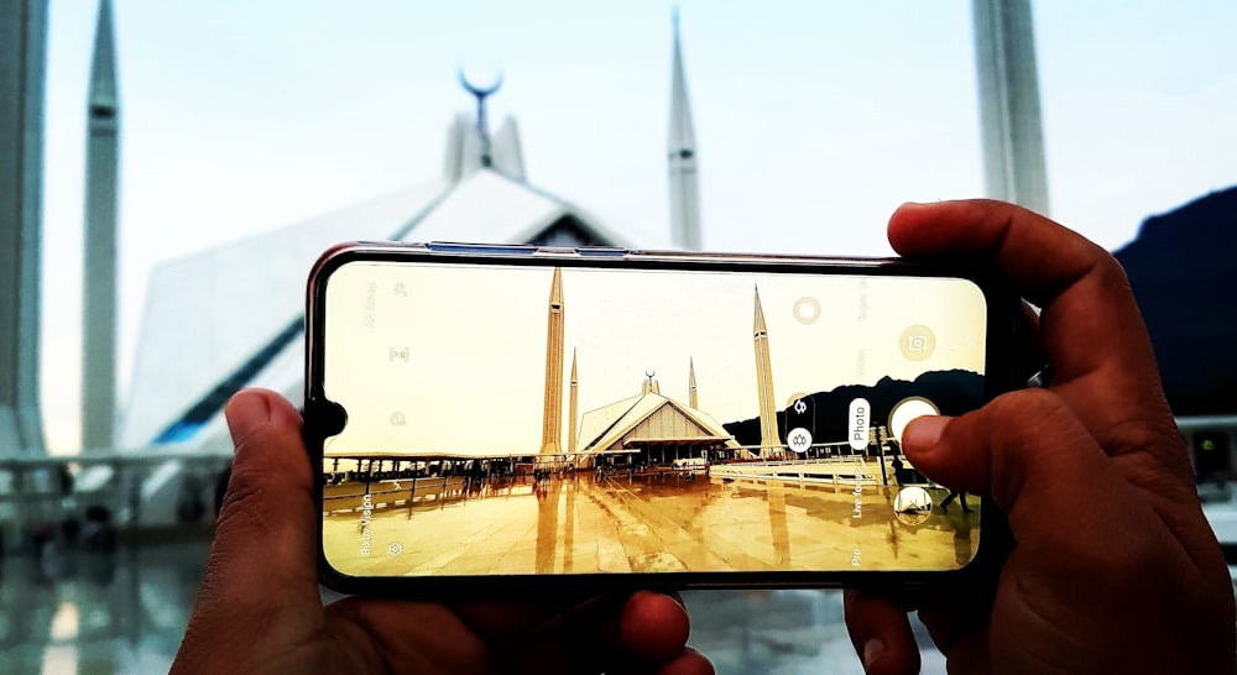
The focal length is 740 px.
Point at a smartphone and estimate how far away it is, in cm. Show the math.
Position in the image: (641, 417)
Edge pixels: (309, 417), (1012, 382)
Apparent size = √((1012 − 309)² + (417 − 382)²) = 704 px
True size ≈ 15.5 cm
Depth = focal length × true size / apparent size = 740 × 15.5 / 704 = 16.3 cm
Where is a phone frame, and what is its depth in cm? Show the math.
Position in the image: (625, 257)
Edge pixels: (308, 401), (1021, 386)
Apparent size = √((1021 − 308)² + (401 − 386)²) = 713 px
True size ≈ 15.7 cm
Depth = focal length × true size / apparent size = 740 × 15.7 / 713 = 16.3 cm
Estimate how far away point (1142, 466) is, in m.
0.141
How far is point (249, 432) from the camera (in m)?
0.148
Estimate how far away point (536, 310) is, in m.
0.165
